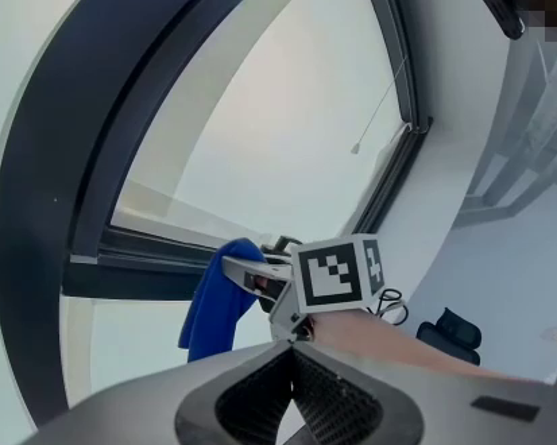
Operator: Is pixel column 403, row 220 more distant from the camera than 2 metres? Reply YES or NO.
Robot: NO
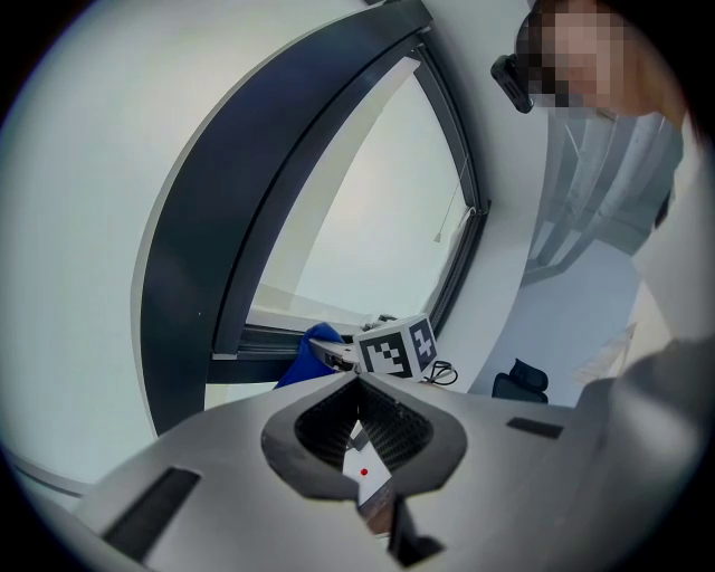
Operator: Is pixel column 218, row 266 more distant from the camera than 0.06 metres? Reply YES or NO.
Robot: YES
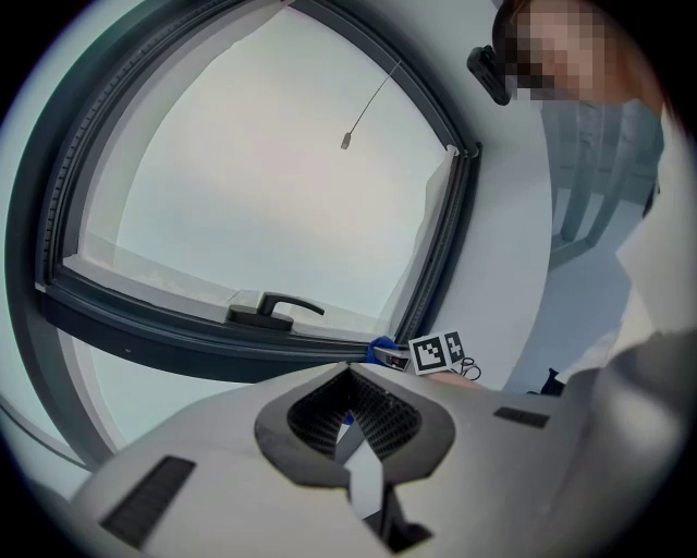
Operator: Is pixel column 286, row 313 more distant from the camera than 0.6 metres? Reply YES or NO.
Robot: NO
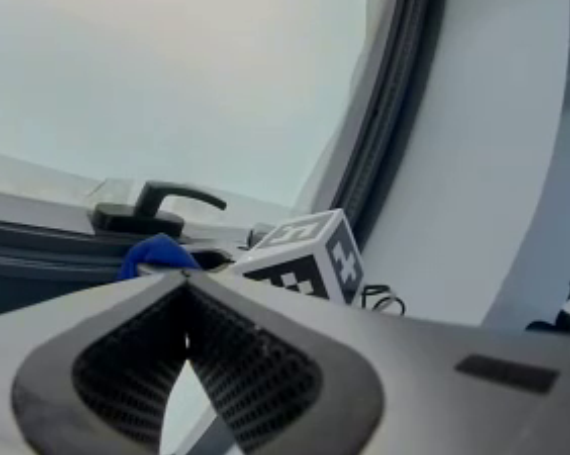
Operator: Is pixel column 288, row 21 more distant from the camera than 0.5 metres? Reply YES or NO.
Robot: NO
